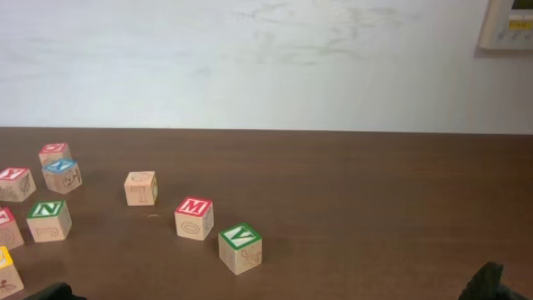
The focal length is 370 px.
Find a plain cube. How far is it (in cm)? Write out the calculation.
Location: (141, 182)
Edges: (140, 172), (140, 205)
Size in pixels = 205 - 172 = 33 px
Physical size ~ 3.8 cm
Distance from the camera = focal length * physical size / size in pixels = 370 * 3.8 / 33 = 42.6 cm
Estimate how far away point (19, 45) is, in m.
0.56
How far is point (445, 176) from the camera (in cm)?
49.0
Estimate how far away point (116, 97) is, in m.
0.60
